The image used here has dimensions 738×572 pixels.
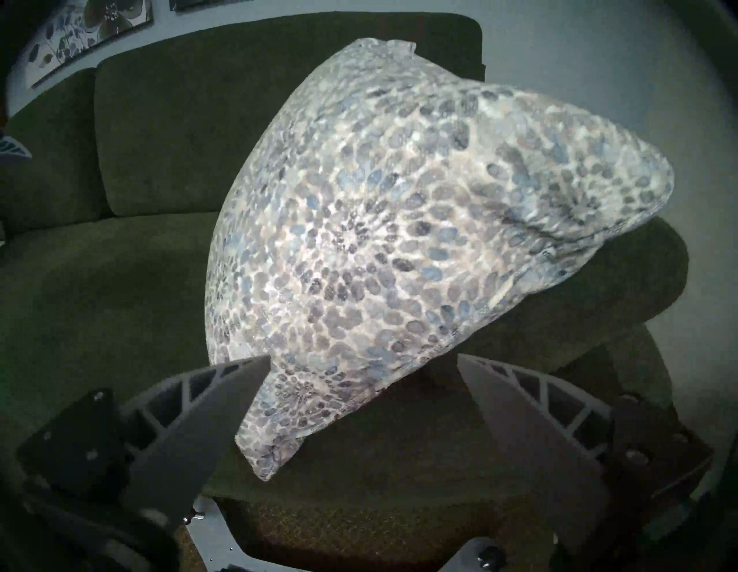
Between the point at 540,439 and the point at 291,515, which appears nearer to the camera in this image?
the point at 540,439

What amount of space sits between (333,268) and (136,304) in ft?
1.517

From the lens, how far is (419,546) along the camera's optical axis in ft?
1.938

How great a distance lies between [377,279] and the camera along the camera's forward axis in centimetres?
16.3

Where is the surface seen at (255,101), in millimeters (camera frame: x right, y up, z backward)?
(-235, 393, -559)

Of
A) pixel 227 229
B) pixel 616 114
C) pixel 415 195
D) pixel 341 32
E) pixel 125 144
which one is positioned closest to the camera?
pixel 415 195

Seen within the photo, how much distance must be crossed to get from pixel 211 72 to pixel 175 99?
0.107 meters

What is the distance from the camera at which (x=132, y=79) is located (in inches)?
20.81

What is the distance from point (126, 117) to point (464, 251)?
0.858 meters

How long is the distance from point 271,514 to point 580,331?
815 mm

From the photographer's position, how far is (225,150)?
1.971 ft

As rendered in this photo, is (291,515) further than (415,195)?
Yes

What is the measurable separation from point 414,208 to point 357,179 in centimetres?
4.1

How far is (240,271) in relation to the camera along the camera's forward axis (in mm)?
217

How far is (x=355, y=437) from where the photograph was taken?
318mm

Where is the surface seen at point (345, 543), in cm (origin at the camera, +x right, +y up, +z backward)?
(-4.6, -64.6, -60.0)

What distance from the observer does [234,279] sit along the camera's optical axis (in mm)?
222

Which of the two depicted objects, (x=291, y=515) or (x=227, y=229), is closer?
(x=227, y=229)

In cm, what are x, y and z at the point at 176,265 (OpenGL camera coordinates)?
(-36.6, 3.5, -51.7)

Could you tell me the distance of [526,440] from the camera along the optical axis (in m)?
0.069

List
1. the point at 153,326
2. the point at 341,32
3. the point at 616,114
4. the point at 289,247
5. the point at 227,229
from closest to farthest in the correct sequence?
the point at 289,247, the point at 227,229, the point at 153,326, the point at 341,32, the point at 616,114

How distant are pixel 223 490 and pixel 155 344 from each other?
9.13 inches

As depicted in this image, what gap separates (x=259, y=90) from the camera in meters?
0.551
